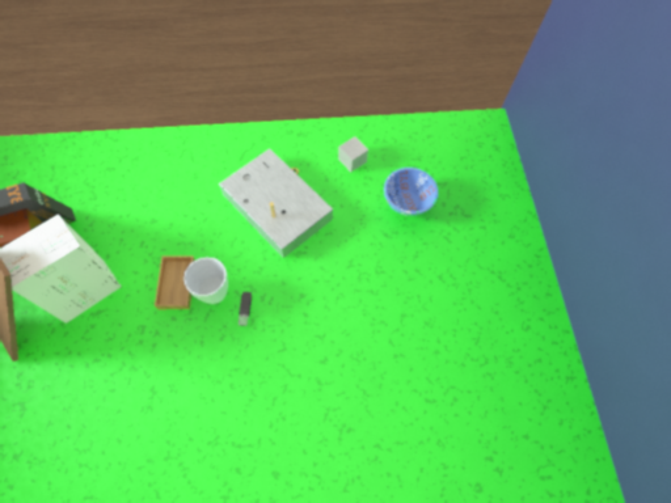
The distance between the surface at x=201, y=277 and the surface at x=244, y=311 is 82 mm.
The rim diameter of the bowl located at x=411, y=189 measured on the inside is 76 mm.
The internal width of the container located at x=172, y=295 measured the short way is 42 mm.
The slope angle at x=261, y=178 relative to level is 0 degrees.
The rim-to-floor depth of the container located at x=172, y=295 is 14 mm.
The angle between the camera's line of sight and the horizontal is 65 degrees.
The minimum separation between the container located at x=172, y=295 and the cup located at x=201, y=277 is 9 mm.
